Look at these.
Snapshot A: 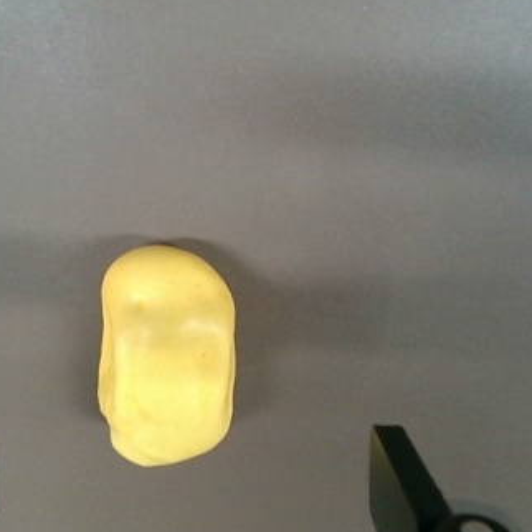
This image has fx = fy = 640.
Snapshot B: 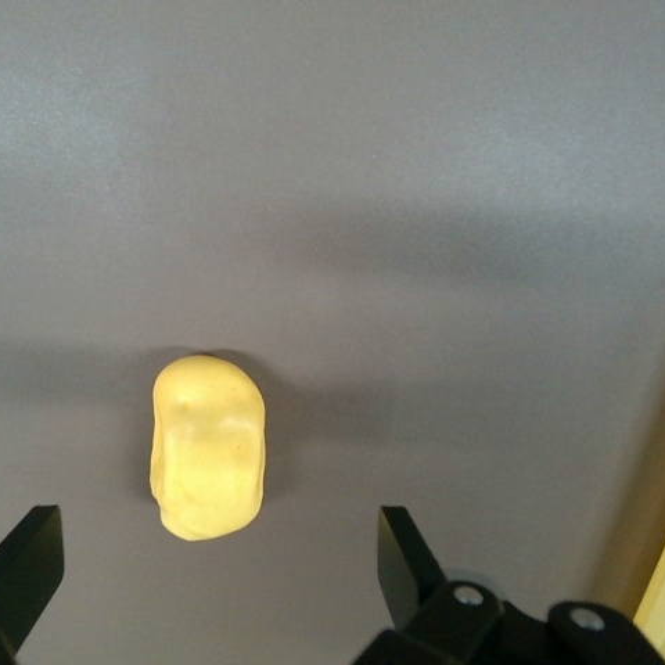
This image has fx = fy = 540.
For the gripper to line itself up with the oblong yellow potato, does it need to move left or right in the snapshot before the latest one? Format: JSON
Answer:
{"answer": "left"}
